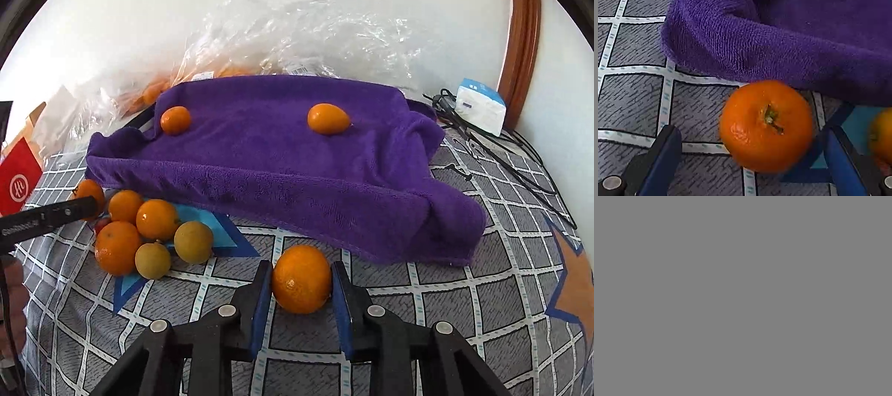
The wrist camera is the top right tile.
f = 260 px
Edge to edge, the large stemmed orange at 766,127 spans 39 mm.
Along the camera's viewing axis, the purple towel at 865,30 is 186 mm out.
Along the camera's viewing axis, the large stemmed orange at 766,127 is 100 mm out.
